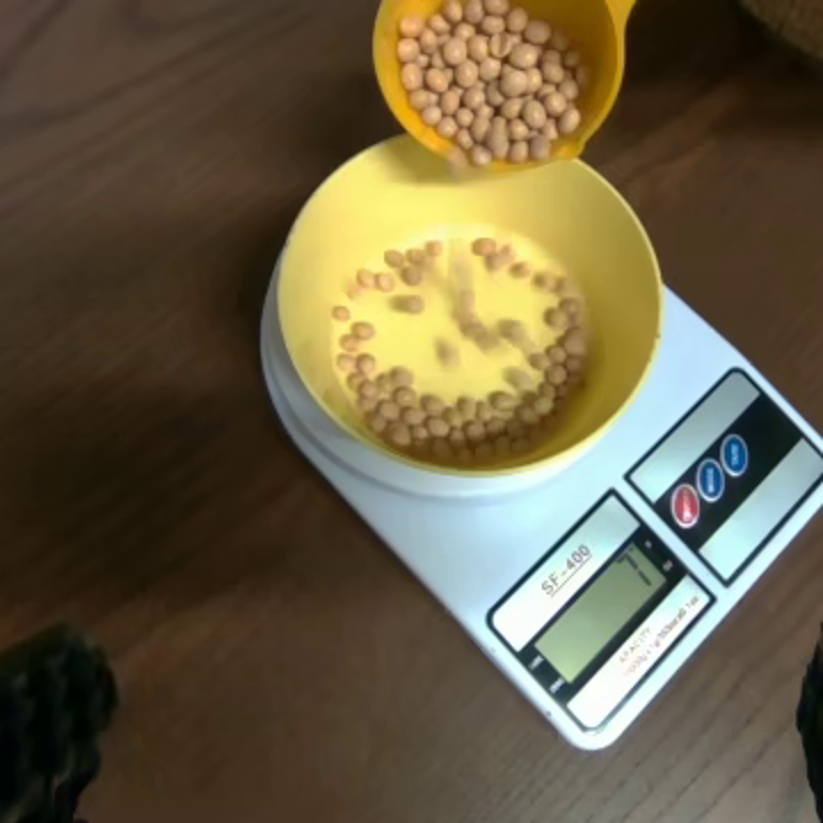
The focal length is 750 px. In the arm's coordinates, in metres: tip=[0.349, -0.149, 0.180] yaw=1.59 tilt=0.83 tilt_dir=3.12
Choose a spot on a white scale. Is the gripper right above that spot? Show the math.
White scale: at (590, 558)
Going straight down, the gripper lands at: (436, 693)
Error right in the picture ≈ 0.055 m
Error up in the picture ≈ 0.046 m
Picture right, in the arm's axes = (cos(yaw), sin(yaw)) = (cos(1.59), sin(1.59)) = (-0.019, 1.000)
Picture up, in the arm's axes = (-sin(yaw), cos(yaw)) = (-1.000, -0.019)
Move = error right × picture right + error up × picture up = 0.055 × (-0.019, 1.000) + 0.046 × (-1.000, -0.019) = (-0.047, 0.054) m
New position = tip + move = (0.349, -0.149) + (-0.047, 0.054) = (0.302, -0.095) m
Distance to move = √((-0.047)² + 0.054²) = 0.072 m
Lined up (within 0.02 m)? 0.072 ≥ 0.02, so no
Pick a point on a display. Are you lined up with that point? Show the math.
Display: at (611, 602)
Going straight down, the gripper lands at: (436, 693)
Error right in the picture ≈ 0.062 m
Error up in the picture ≈ 0.031 m
Picture right, in the arm's axes = (cos(yaw), sin(yaw)) = (cos(1.59), sin(1.59)) = (-0.019, 1.000)
Picture up, in the arm's axes = (-sin(yaw), cos(yaw)) = (-1.000, -0.019)
Move = error right × picture right + error up × picture up = 0.062 × (-0.019, 1.000) + 0.031 × (-1.000, -0.019) = (-0.032, 0.061) m
New position = tip + move = (0.349, -0.149) + (-0.032, 0.061) = (0.317, -0.088) m
Distance to move = √((-0.032)² + 0.061²) = 0.069 m
Lined up (within 0.02 m)? 0.069 ≥ 0.02, so no
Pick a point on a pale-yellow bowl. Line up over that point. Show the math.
Pale-yellow bowl: at (389, 204)
Going straight down, the gripper lands at: (436, 693)
Error right in the picture ≈ -0.021 m
Error up in the picture ≈ 0.160 m
Picture right, in the arm's axes = (cos(yaw), sin(yaw)) = (cos(1.59), sin(1.59)) = (-0.019, 1.000)
Picture up, in the arm's axes = (-sin(yaw), cos(yaw)) = (-1.000, -0.019)
Move = error right × picture right + error up × picture up = -0.021 × (-0.019, 1.000) + 0.160 × (-1.000, -0.019) = (-0.160, -0.024) m
New position = tip + move = (0.349, -0.149) + (-0.160, -0.024) = (0.189, -0.173) m
Distance to move = √((-0.160)² + (-0.024)²) = 0.162 m
Lined up to begin with (within 0.02 m)? 0.162 ≥ 0.02, so no
